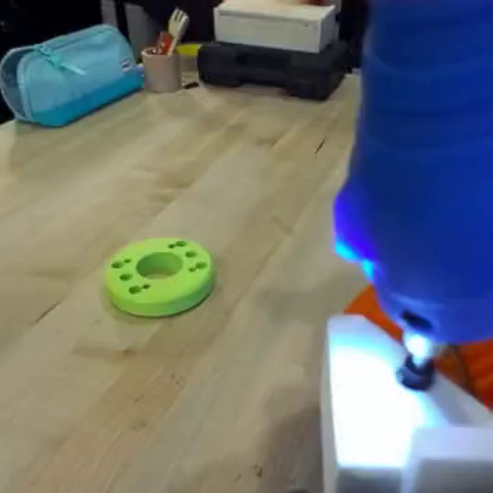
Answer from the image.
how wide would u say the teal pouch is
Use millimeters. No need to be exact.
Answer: About 113 mm.
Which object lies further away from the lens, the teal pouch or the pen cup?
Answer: The pen cup.
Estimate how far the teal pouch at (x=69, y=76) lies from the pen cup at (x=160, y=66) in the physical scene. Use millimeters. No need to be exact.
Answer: About 157 mm.
